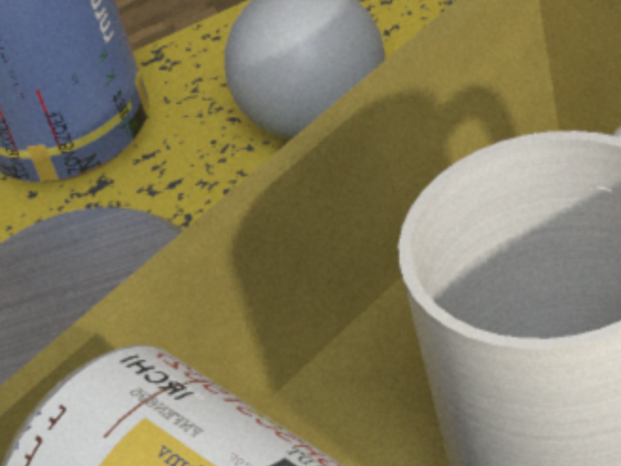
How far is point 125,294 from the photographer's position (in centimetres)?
49.1

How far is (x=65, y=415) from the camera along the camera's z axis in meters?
0.416

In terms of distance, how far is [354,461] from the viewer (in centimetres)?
52.7

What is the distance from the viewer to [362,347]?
55.8 cm

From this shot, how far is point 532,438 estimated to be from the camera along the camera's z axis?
1.407 ft

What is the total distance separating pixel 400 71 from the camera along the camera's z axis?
0.536 m

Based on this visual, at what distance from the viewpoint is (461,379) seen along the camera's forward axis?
428mm

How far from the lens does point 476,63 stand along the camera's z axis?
0.562 m

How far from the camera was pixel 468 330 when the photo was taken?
0.413 m
